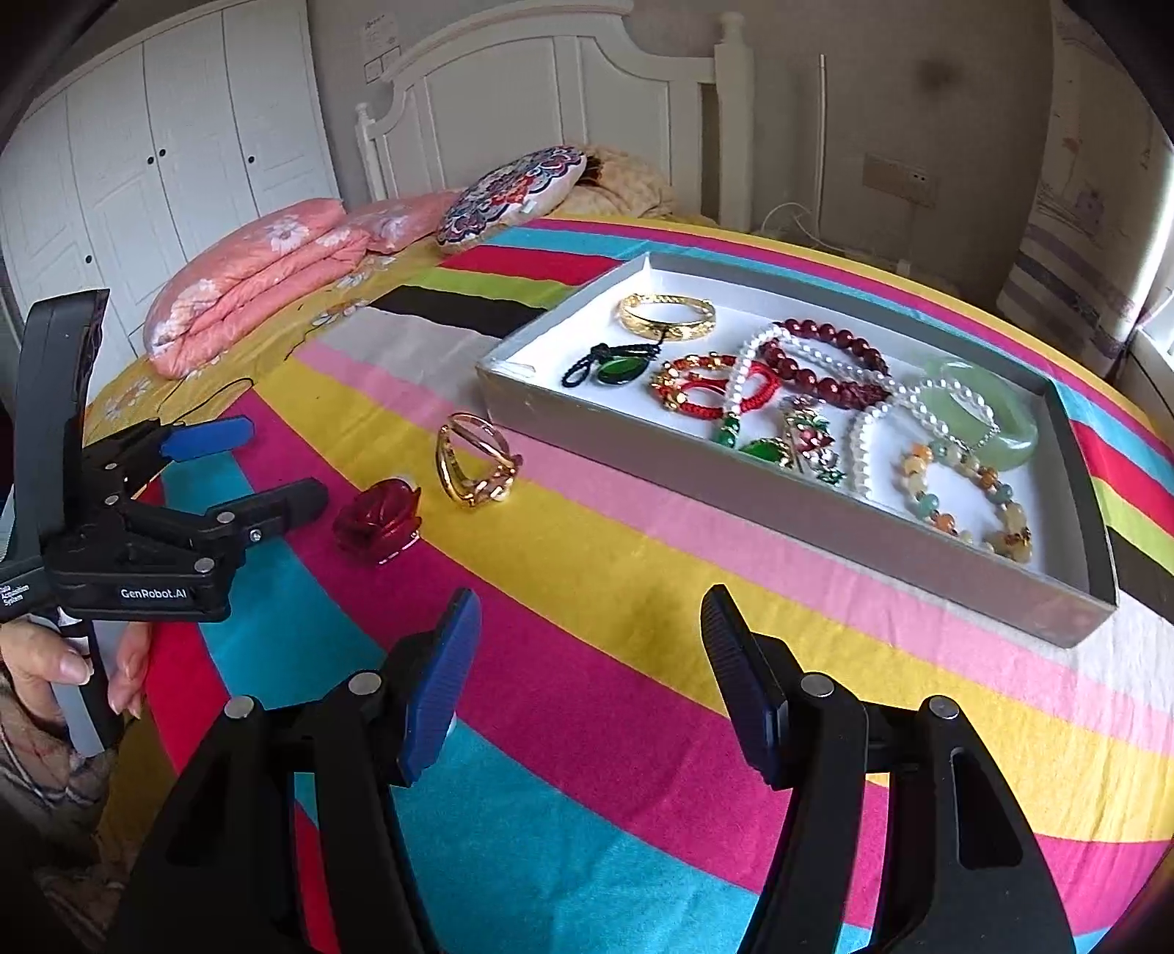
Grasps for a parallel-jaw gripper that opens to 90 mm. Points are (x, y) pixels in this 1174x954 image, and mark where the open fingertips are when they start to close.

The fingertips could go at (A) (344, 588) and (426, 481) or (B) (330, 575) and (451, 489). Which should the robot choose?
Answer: A

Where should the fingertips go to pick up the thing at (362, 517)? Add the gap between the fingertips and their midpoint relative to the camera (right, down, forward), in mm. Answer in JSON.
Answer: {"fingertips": [[338, 605], [436, 470]], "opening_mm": 72, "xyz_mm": [-80, 19, 166]}

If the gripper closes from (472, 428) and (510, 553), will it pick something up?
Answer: No

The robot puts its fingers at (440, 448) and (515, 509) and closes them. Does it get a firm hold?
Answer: Yes

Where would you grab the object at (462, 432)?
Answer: [[426, 461], [552, 492]]

